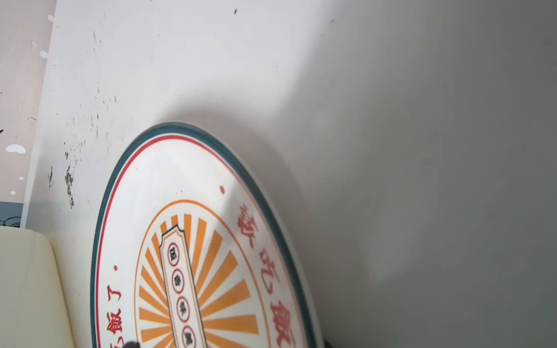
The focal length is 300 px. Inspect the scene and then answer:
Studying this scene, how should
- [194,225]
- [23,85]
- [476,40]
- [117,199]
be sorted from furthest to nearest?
[23,85]
[117,199]
[194,225]
[476,40]

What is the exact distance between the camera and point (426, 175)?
0.276 feet

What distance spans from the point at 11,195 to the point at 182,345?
56.4 centimetres

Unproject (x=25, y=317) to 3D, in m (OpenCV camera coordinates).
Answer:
(-0.225, 0.120, 0.227)

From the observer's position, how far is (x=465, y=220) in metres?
0.079

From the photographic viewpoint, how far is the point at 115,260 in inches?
6.94

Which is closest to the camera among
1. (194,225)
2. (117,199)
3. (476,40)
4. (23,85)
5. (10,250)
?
(476,40)

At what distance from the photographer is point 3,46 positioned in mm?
360

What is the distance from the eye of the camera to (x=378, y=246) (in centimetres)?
9.0

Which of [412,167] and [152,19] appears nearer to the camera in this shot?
[412,167]

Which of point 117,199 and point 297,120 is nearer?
point 297,120

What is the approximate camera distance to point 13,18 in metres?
0.353

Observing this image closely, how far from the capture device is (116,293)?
0.175 meters

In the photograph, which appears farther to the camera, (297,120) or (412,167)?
(297,120)

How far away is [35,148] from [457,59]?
553mm

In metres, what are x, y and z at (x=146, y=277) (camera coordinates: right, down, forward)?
(-0.074, 0.054, 0.154)

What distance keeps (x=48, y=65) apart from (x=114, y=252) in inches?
13.91

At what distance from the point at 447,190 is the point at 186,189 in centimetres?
9.5

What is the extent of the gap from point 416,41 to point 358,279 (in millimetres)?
63

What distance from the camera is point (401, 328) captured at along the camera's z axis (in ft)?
0.282

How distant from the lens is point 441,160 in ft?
0.269

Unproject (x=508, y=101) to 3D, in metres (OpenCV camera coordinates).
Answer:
(0.048, -0.014, 0.075)
